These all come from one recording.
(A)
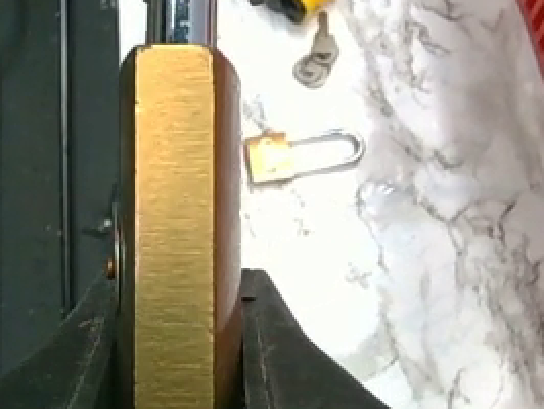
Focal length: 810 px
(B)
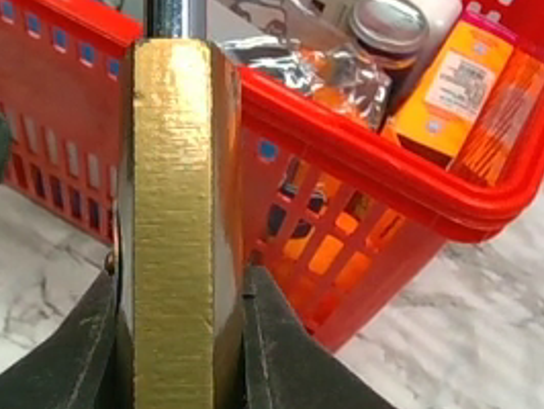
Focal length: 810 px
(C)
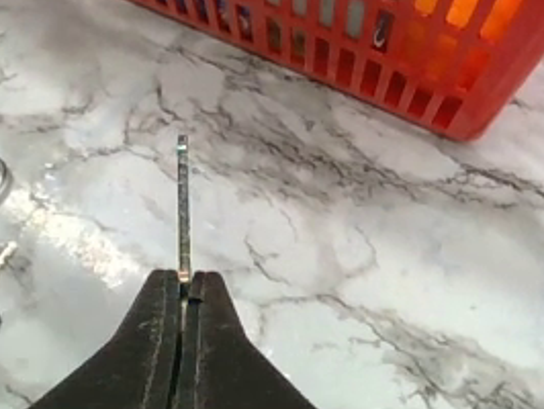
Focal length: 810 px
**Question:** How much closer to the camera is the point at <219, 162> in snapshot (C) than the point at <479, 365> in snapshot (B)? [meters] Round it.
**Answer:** 0.08 meters

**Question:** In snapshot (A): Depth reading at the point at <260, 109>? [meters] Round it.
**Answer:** 0.52 meters

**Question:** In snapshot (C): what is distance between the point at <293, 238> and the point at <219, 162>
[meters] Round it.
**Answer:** 0.06 meters

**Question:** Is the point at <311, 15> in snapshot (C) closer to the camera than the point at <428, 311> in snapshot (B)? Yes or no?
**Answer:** Yes

